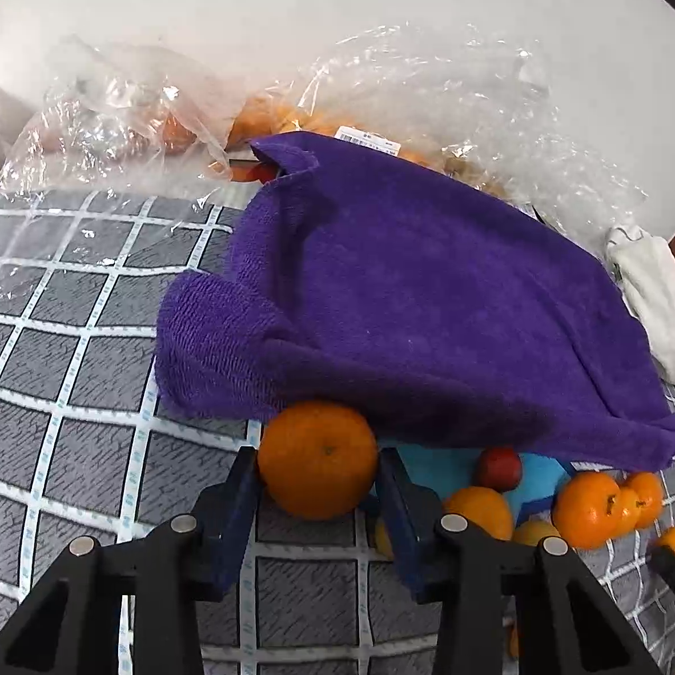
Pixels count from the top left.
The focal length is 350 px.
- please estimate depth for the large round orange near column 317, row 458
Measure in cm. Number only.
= 10.1
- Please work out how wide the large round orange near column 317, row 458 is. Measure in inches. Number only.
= 1.5
